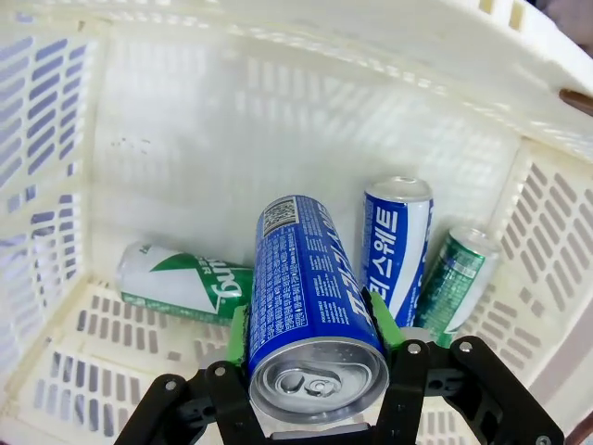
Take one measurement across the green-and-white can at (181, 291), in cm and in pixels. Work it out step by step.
Physical size ≈ 4.9 cm
Edges: (176, 314), (190, 254)
Apparent size = √((190 − 176)² + (314 − 254)²) = 62 px
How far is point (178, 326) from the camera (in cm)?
27.3
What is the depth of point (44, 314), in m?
0.203
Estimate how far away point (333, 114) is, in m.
0.239
